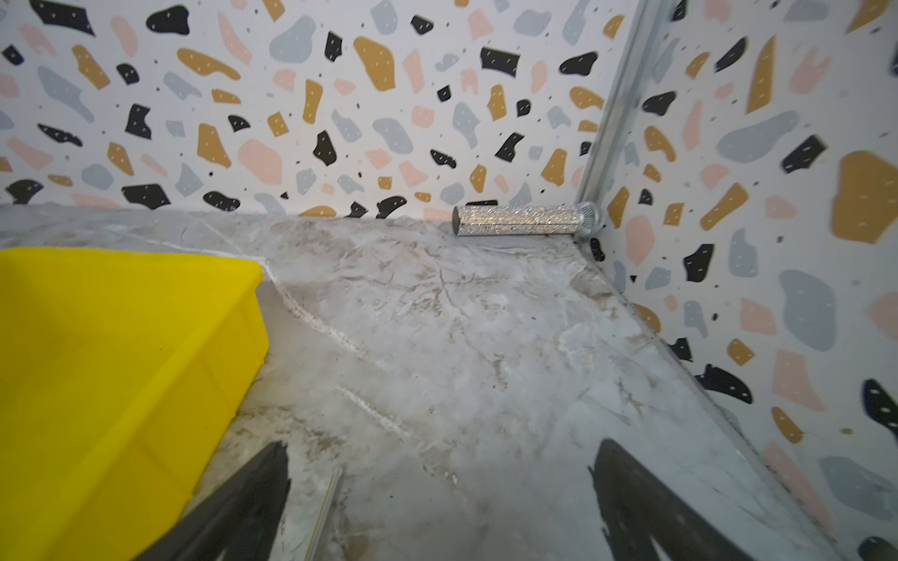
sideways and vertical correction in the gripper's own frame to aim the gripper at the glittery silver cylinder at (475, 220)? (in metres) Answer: You'd move 0.050 m right and 0.042 m down.
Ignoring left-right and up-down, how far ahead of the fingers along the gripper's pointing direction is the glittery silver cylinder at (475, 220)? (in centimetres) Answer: Around 35.5 cm forward.
